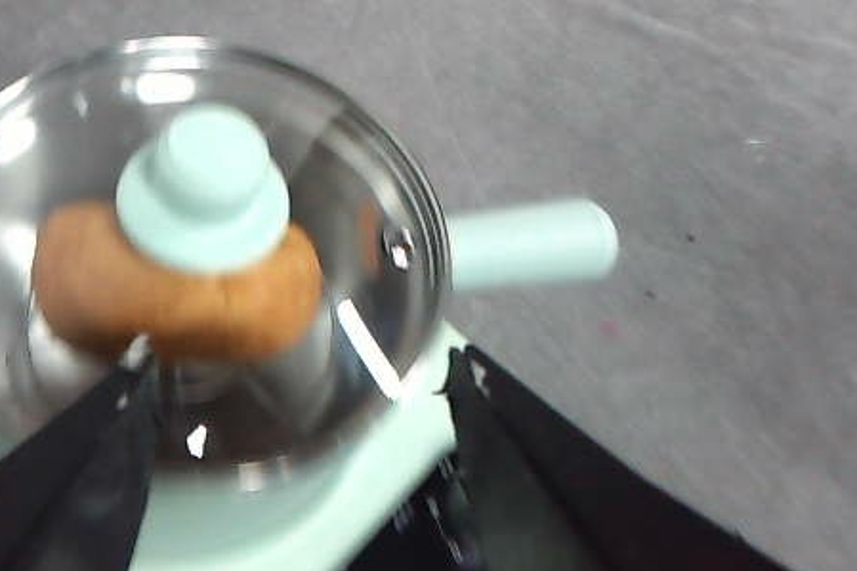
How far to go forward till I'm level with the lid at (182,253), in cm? 11.0
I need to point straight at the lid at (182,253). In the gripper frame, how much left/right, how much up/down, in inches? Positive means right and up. [-1.4, -1.3]
